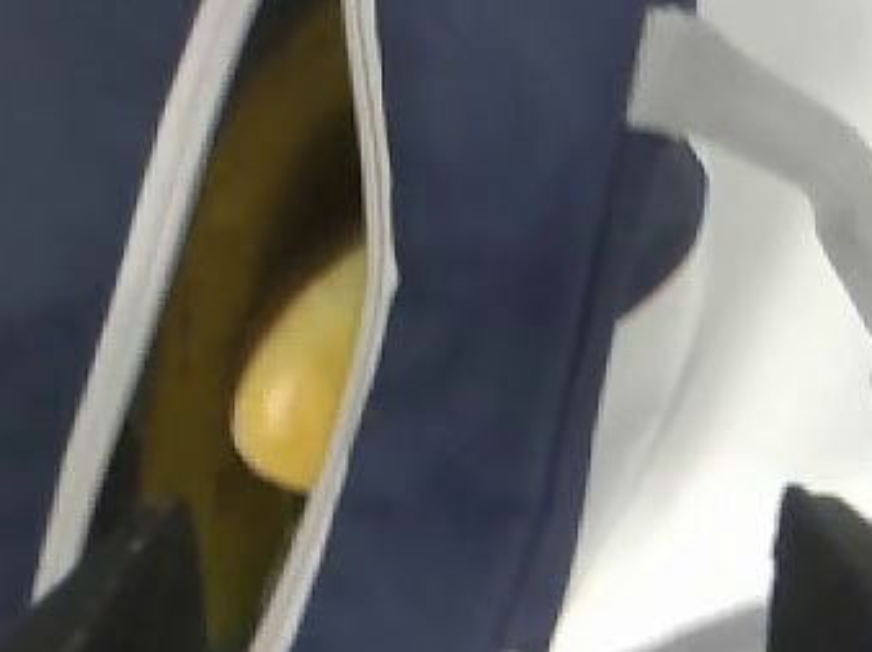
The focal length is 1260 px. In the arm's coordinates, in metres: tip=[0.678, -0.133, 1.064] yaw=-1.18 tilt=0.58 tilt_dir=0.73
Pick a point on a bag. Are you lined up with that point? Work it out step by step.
Bag: at (514, 137)
Where the gripper would land: (659, 502)
Offset right in the picture ≈ -0.010 m
Offset up in the picture ≈ 0.065 m
Picture right, in the arm's axes = (cos(yaw), sin(yaw)) = (cos(-1.18), sin(-1.18)) = (0.381, -0.925)
Picture up, in the arm's axes = (-sin(yaw), cos(yaw)) = (0.925, 0.381)
Move = offset right × picture right + offset up × picture up = -0.010 × (0.381, -0.925) + 0.065 × (0.925, 0.381) = (0.056, 0.034) m
New position = tip + move = (0.678, -0.133) + (0.056, 0.034) = (0.734, -0.099) m
Distance to move = √(0.056² + 0.034²) = 0.066 m
Lined up (within 0.02 m)? 0.066 ≥ 0.02, so no
